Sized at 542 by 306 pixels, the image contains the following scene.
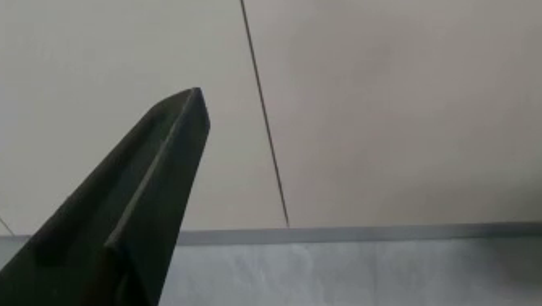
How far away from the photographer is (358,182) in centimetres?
67.5

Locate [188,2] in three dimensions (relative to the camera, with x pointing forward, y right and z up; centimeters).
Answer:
(51.0, -7.5, 14.2)

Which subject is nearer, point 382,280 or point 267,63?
point 267,63

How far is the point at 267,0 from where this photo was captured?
499mm

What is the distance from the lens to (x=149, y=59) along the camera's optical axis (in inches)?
22.29

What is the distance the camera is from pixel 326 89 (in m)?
0.570

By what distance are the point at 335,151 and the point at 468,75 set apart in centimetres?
18.5

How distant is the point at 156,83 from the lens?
1.932ft

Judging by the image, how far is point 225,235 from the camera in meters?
0.869

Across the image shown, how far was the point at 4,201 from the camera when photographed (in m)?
0.769

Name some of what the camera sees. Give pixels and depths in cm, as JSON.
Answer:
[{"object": "cabinet doors", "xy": [414, 21], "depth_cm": 49.6}]

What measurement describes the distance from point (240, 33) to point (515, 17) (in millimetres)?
271

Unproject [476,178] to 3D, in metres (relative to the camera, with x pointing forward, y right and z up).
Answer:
(0.652, 0.265, -0.034)

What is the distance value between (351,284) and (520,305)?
0.247m

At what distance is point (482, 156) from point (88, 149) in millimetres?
477

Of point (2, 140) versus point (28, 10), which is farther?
point (2, 140)

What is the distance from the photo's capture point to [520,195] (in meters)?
0.666

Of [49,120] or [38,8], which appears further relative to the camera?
[49,120]
